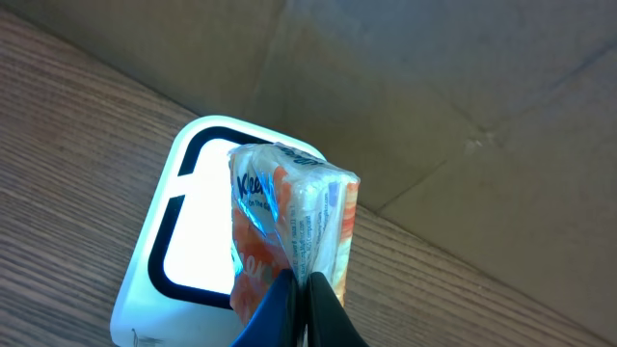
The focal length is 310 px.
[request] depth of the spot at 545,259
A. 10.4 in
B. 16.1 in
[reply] A
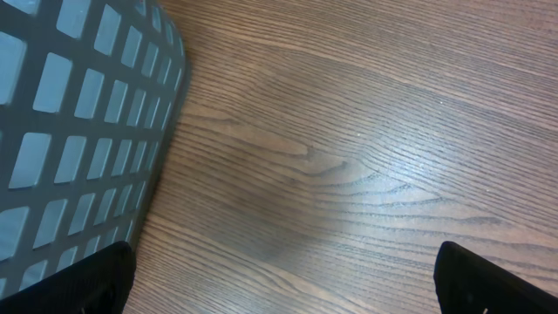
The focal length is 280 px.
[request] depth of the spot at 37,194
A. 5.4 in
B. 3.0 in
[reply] A
